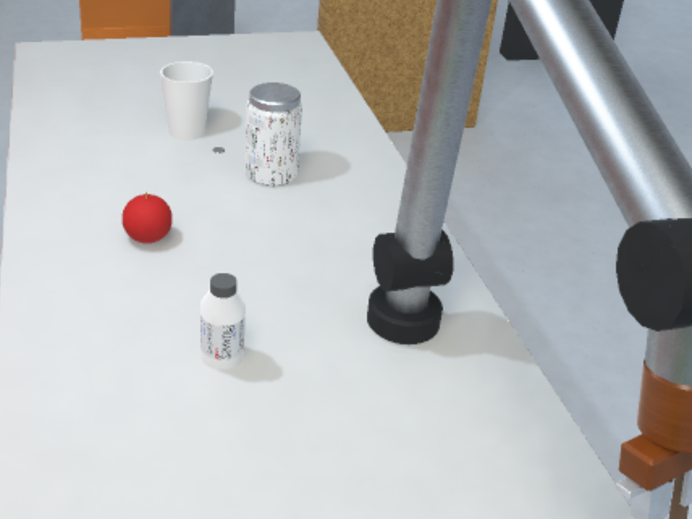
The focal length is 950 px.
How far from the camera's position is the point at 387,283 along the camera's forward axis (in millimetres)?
1120

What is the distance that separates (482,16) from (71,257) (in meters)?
0.633

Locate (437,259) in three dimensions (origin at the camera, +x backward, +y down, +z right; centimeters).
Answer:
(-111.1, -0.1, 10.4)

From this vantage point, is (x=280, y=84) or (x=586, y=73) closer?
(x=586, y=73)

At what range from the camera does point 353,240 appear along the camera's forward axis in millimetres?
1337

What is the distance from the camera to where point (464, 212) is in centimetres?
290.0

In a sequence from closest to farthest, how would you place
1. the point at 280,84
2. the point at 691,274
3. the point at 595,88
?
1. the point at 691,274
2. the point at 595,88
3. the point at 280,84

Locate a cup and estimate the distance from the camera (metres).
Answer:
(186, 97), 1.488 metres

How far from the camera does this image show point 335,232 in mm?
1351

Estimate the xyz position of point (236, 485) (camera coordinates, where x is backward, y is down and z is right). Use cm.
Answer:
(-94.9, 22.6, -10.9)

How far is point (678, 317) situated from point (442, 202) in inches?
19.21

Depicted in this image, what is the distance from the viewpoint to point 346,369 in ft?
3.643

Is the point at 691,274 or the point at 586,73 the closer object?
the point at 691,274

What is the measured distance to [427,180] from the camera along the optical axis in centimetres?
103.6

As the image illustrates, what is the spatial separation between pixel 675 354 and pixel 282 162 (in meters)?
0.867

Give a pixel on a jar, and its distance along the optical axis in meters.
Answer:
[272,133], 1.383 meters

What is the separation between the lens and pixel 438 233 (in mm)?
1095

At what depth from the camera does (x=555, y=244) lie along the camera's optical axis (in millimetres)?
2794

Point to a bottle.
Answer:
[222, 324]

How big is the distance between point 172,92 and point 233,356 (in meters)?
0.572
